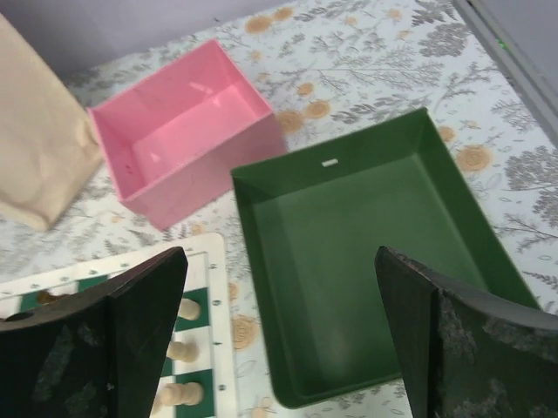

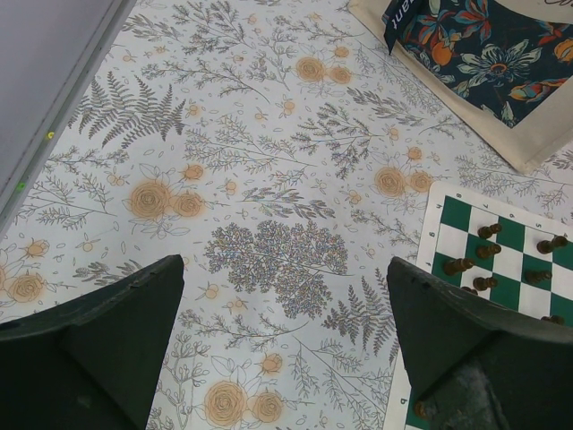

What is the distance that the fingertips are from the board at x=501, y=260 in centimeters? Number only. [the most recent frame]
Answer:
37.3
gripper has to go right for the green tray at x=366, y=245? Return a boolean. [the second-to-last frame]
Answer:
True
